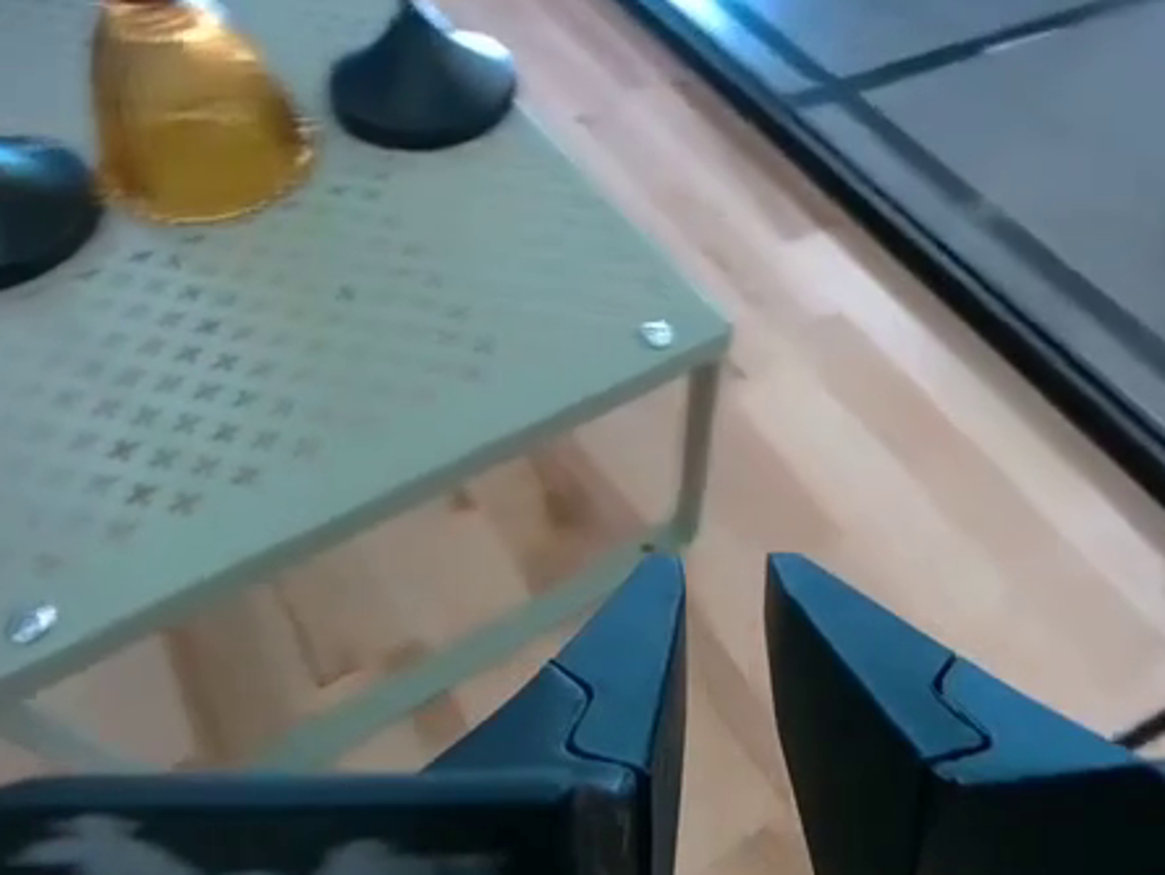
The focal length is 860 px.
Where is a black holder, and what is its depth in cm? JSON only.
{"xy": [422, 87], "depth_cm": 29.6}
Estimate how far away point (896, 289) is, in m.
0.469
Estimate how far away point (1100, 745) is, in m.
0.062
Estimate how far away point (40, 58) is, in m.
0.316
